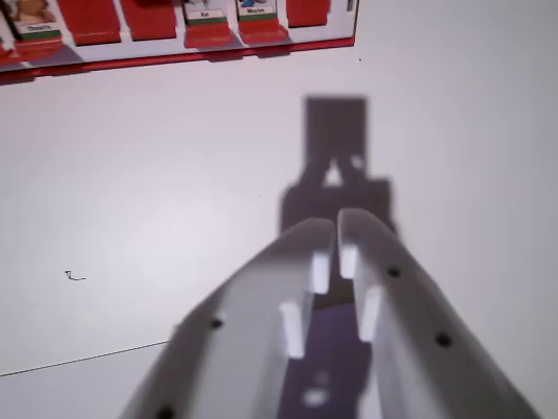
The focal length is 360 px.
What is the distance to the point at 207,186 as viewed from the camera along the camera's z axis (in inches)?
9.37

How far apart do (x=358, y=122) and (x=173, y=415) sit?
8.94 inches

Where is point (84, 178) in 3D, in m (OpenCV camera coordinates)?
(-0.120, -0.020, 0.230)

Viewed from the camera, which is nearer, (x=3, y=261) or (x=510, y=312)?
(x=3, y=261)

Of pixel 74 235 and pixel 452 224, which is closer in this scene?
pixel 74 235

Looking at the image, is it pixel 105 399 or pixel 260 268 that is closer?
pixel 260 268

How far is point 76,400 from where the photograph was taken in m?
0.23

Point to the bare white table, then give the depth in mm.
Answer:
(149, 206), 234 mm

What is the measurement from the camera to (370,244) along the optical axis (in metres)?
0.08

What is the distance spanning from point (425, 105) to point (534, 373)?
211 mm

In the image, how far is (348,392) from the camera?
0.811 feet

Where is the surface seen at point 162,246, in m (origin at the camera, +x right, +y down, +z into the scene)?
(-0.074, 0.023, 0.236)

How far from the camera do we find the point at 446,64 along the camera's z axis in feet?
0.83

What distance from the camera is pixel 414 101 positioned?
9.88 inches

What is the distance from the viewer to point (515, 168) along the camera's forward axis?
0.26 metres

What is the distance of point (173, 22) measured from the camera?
0.21 metres

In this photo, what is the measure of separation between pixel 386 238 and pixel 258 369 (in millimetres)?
45

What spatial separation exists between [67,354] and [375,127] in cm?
24.4
